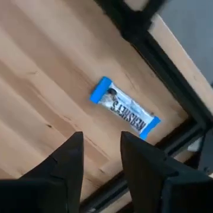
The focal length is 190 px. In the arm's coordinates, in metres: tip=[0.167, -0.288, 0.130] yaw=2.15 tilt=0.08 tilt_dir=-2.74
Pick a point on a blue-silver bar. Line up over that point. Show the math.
Blue-silver bar: pixel (126, 109)
Spot straight below the gripper: (92, 92)
Gap right in the picture ≈ 0.043 m
Gap up in the picture ≈ -0.022 m
Picture right, in the arm's axes = (cos(yaw), sin(yaw)) = (cos(2.15), sin(2.15)) = (-0.547, 0.837)
Picture up, in the arm's axes = (-sin(yaw), cos(yaw)) = (-0.837, -0.547)
Move = gap right × picture right + gap up × picture up = 0.043 × (-0.547, 0.837) + (-0.022) × (-0.837, -0.547) = (-0.005, 0.048) m
Target = tip + move = (0.167, -0.288) + (-0.005, 0.048) = (0.162, -0.240) m
Distance to move = √((-0.005)² + 0.048²) = 0.048 m
Lined up before the move (within 0.02 m)? 0.048 ≥ 0.02, so no
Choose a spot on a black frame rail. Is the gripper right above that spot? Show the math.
Black frame rail: pixel (171, 142)
Spot straight below the gripper: (92, 92)
Gap right in the picture ≈ 0.106 m
Gap up in the picture ≈ -0.066 m
Picture right, in the arm's axes = (cos(yaw), sin(yaw)) = (cos(2.15), sin(2.15)) = (-0.547, 0.837)
Picture up, in the arm's axes = (-sin(yaw), cos(yaw)) = (-0.837, -0.547)
Move = gap right × picture right + gap up × picture up = 0.106 × (-0.547, 0.837) + (-0.066) × (-0.837, -0.547) = (-0.003, 0.125) m
Target = tip + move = (0.167, -0.288) + (-0.003, 0.125) = (0.164, -0.163) m
Distance to move = √((-0.003)² + 0.125²) = 0.125 m
Lined up (within 0.02 m)? 0.125 ≥ 0.02, so no
